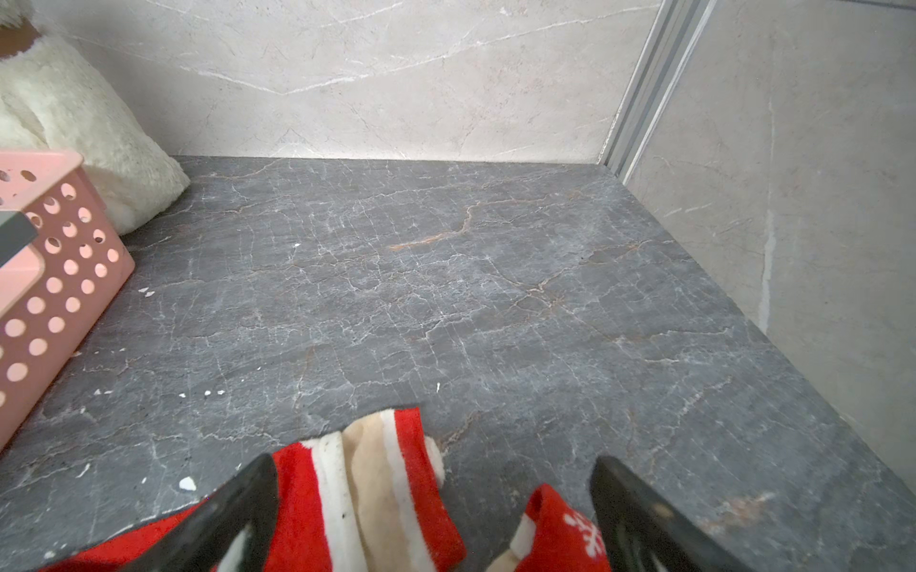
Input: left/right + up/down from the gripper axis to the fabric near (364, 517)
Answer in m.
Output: 0.035 to the left, 0.063 down
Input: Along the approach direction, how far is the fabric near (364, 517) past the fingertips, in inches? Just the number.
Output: 0.9
